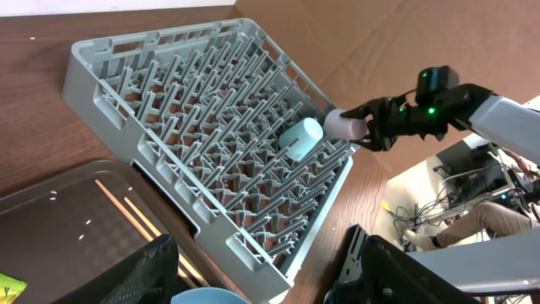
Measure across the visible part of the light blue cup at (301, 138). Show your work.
Real size ≈ 6.4 cm
Edge pixels: (291, 128), (311, 148)
Apparent size = sqrt((311 - 291)^2 + (148 - 128)^2) = 28 px
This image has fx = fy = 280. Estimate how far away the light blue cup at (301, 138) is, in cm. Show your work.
Distance = focal length * real size / apparent size = 280 * 6.4 / 28 = 64.0 cm
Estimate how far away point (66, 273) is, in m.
0.320
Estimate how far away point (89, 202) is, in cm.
37.3
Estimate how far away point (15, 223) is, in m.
0.318
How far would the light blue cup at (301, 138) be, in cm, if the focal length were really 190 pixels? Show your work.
Distance = focal length * real size / apparent size = 190 * 6.4 / 28 = 43.4 cm
